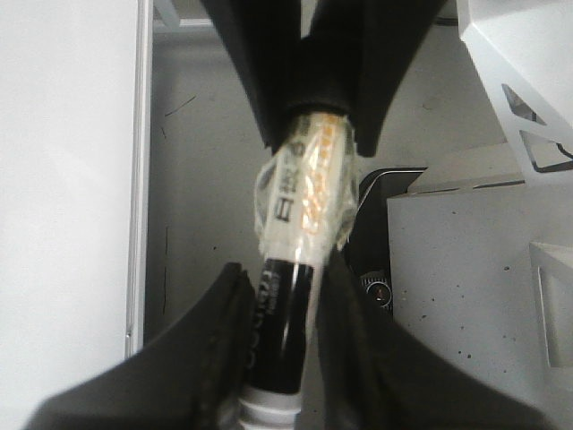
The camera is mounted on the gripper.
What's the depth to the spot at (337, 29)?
10.0 cm.
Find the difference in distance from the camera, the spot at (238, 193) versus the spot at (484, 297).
50.0 cm.
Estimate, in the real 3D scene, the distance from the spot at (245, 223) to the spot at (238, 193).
7.6 cm.
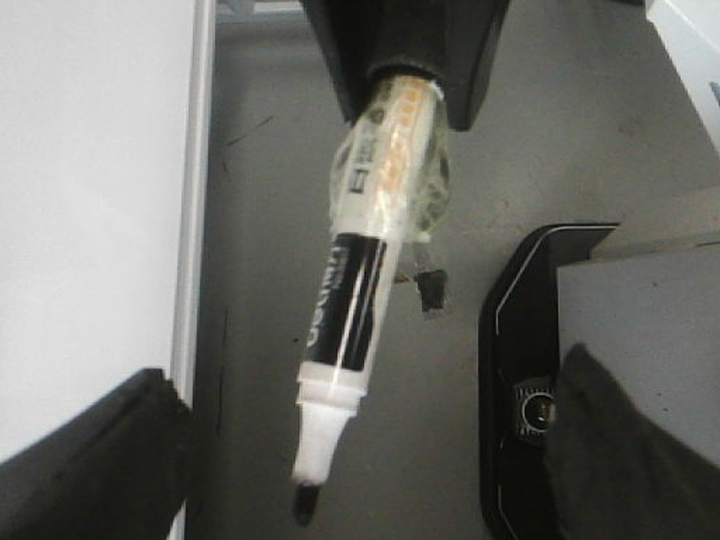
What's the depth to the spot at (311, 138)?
116.7 cm.
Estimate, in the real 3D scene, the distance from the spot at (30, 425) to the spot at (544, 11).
109.0 cm.
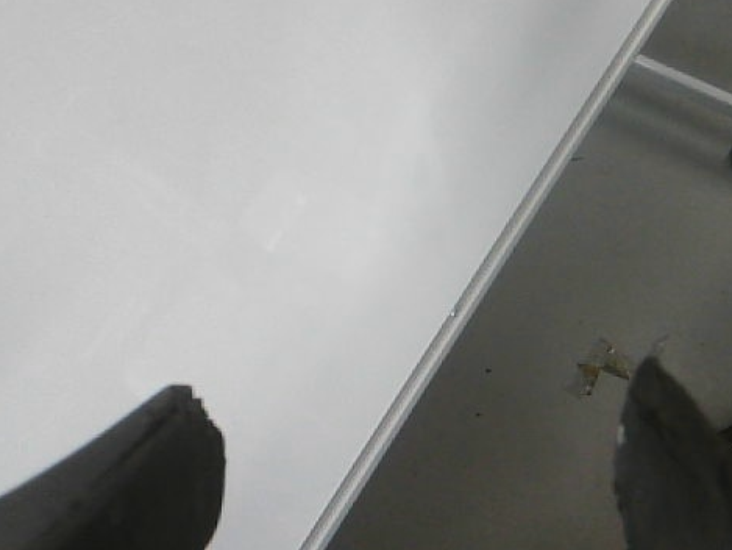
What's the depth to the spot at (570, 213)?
118.2 cm.
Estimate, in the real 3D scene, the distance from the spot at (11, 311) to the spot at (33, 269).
1.9 cm.
